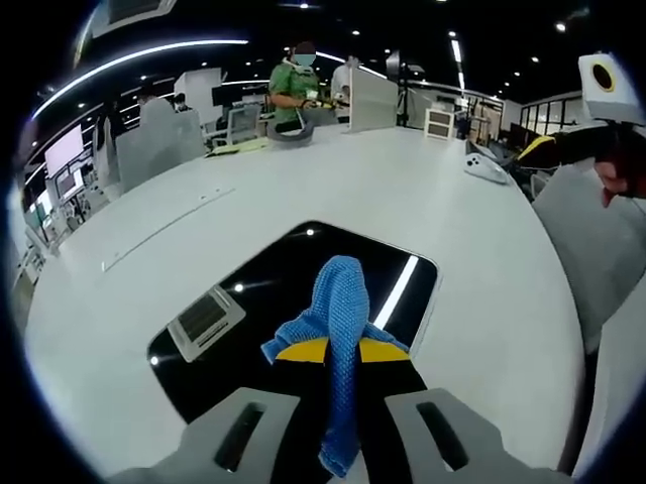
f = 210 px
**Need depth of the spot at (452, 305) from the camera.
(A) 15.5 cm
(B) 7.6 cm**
A

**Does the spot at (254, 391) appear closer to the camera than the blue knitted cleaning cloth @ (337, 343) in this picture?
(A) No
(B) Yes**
B

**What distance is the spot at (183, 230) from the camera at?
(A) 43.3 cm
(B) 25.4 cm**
B

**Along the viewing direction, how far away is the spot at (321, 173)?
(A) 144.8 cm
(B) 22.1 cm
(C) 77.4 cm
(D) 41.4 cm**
D

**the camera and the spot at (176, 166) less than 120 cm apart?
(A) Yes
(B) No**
A

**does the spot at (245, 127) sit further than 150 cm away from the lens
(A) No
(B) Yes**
B

